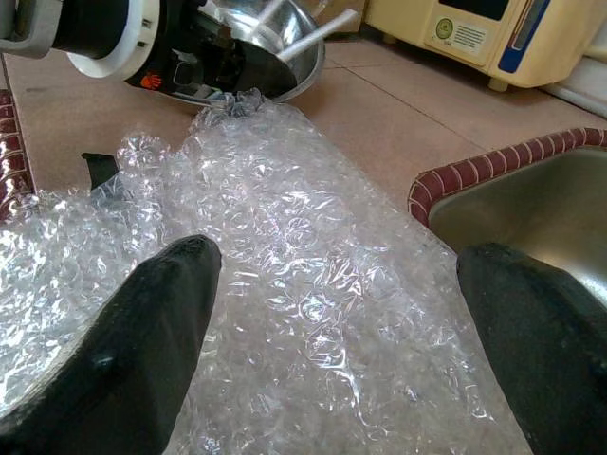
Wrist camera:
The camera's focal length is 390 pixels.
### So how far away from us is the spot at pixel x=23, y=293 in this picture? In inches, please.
4.1

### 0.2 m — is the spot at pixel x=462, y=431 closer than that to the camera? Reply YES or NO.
YES

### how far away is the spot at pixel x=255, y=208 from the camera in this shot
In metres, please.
0.130

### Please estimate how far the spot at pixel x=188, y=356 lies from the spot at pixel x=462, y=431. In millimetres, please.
64

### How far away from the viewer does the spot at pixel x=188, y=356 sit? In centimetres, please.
7.4

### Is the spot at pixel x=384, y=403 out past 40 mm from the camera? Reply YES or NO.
YES

